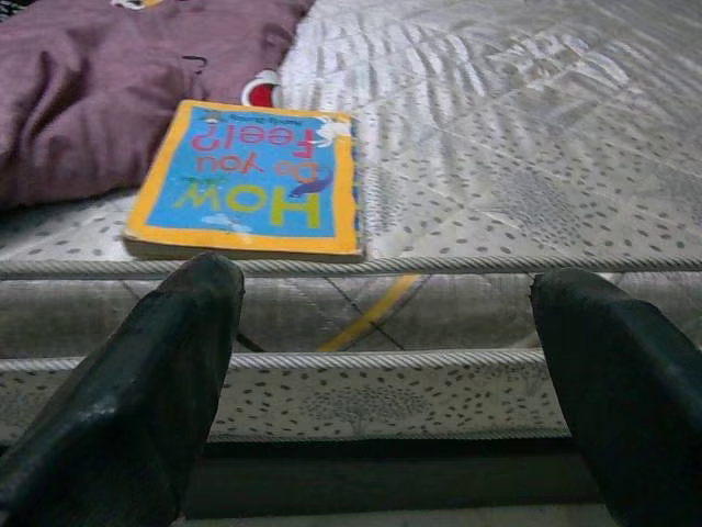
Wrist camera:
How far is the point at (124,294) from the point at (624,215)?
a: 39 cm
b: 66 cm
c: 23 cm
a: 39 cm
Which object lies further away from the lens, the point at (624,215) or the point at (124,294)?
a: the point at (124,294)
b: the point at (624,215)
b: the point at (624,215)
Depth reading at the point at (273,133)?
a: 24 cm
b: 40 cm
b: 40 cm
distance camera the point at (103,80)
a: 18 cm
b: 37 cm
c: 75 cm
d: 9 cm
b: 37 cm
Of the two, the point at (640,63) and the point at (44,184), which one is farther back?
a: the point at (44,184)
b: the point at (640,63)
b: the point at (640,63)
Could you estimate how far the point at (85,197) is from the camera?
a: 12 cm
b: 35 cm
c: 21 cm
b: 35 cm
